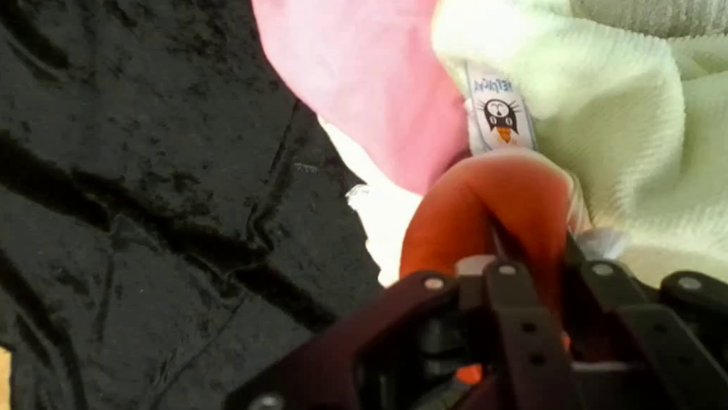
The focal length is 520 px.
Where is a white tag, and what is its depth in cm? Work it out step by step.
Position in the image: (500, 108)
Endpoints: (473, 111), (522, 101)
Size in the image = sqrt((522 - 473)^2 + (111 - 101)^2) = 50 px
Real size ≈ 1.8 cm
Depth = focal length * real size / size in the image = 520 * 1.8 / 50 = 18.7 cm
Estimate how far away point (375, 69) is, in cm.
21.4
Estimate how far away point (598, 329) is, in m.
0.114
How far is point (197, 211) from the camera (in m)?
0.340
